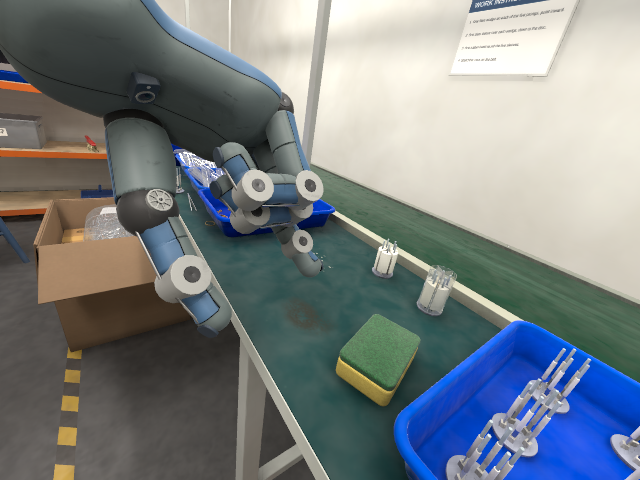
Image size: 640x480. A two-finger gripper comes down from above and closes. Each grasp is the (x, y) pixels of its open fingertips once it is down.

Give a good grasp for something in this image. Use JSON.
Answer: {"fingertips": [[338, 352], [412, 377]]}

